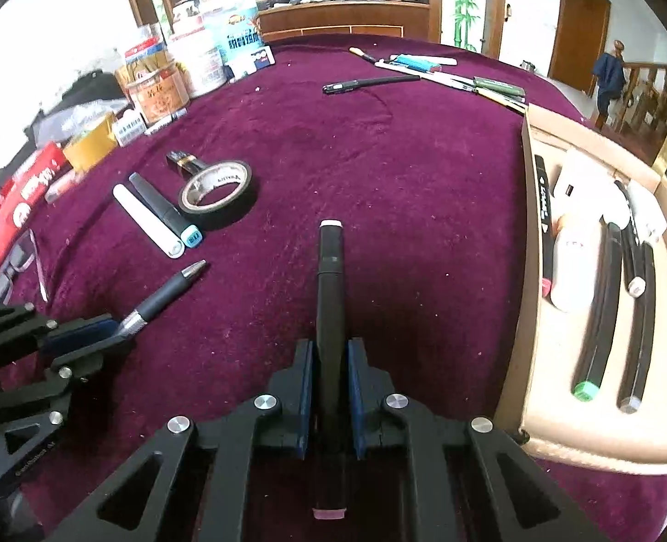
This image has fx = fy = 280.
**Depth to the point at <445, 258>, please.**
approx. 15.4 centimetres

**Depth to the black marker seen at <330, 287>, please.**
approx. 13.3 centimetres

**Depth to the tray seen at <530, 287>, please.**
approx. 11.6 centimetres

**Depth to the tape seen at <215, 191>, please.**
approx. 20.3 centimetres

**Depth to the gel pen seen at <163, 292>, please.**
approx. 14.7 centimetres

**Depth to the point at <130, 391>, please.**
approx. 12.0 centimetres

